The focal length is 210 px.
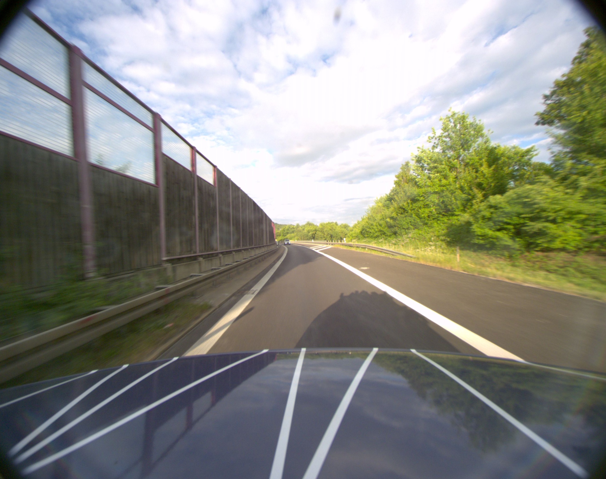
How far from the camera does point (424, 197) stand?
20.1 metres

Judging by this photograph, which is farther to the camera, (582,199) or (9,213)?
(582,199)

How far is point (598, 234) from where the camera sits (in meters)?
7.35

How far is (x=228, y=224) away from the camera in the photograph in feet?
37.1

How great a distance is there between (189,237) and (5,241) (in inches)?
177

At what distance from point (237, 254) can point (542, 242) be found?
47.0 ft

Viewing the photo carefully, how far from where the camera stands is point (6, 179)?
283cm

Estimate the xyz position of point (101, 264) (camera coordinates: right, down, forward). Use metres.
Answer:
(-3.95, 0.44, 4.14)

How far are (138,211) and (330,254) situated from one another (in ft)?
60.6

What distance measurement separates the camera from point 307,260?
54.9 feet

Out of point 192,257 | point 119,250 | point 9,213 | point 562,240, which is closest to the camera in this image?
point 9,213

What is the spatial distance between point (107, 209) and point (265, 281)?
18.3ft

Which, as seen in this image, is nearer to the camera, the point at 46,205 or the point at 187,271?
the point at 46,205

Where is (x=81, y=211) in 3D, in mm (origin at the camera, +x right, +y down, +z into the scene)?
(-3976, -543, 3806)

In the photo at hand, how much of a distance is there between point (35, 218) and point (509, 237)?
15.0 m

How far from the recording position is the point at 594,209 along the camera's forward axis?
778cm

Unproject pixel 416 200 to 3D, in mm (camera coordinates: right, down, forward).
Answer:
(10723, -3961, 20377)

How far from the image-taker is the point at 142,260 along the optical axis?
5.17m

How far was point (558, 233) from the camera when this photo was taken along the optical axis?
7912 mm

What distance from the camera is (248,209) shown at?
15.9 m

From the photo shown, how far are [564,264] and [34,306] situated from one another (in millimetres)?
14063

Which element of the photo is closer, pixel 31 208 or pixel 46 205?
pixel 31 208

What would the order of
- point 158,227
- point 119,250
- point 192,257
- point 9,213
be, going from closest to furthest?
point 9,213 < point 119,250 < point 158,227 < point 192,257
